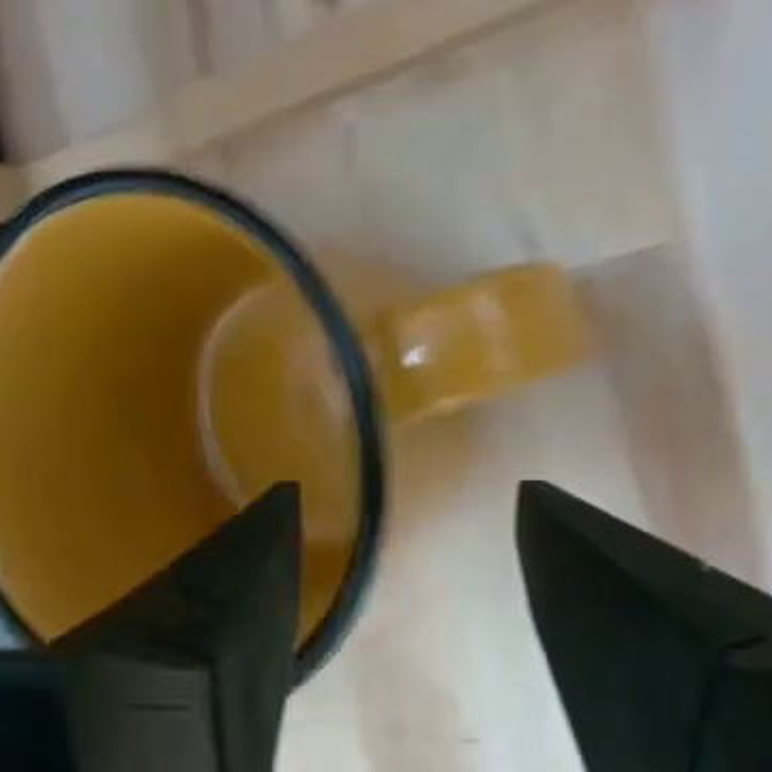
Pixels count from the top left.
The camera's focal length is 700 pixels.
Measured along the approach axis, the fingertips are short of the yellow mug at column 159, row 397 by 0.099 m.
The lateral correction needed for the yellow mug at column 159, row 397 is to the left.
